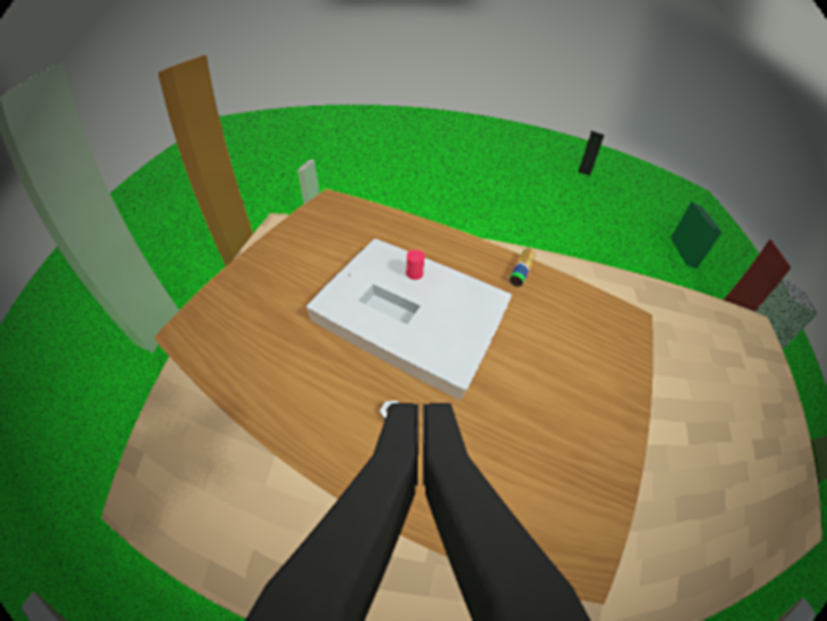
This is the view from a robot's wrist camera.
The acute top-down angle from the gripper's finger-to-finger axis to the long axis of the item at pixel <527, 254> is 60 deg.
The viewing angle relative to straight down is 39 deg.
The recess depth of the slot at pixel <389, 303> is 20 millimetres.
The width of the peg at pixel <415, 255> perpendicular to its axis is 22 millimetres.
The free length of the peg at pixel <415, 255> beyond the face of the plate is 30 millimetres.
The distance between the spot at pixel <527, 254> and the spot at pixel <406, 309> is 200 millimetres.
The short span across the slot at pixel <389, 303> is 32 millimetres.
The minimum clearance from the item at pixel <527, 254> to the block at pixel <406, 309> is 44 millimetres.
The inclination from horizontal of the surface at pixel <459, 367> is 0 deg.
